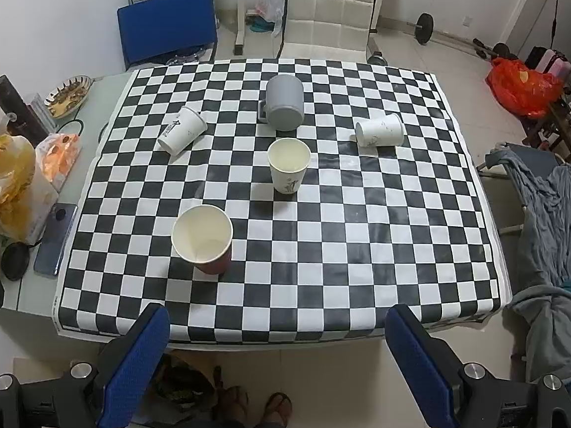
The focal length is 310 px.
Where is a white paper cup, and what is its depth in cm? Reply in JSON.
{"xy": [287, 165], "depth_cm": 49.2}
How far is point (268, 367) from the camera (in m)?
1.054
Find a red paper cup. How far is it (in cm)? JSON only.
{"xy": [202, 238], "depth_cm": 42.2}
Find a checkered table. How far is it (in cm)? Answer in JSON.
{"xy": [329, 284], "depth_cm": 48.4}
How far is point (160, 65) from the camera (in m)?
1.202
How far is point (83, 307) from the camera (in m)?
0.448
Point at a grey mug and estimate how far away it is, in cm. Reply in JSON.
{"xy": [285, 102], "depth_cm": 56.3}
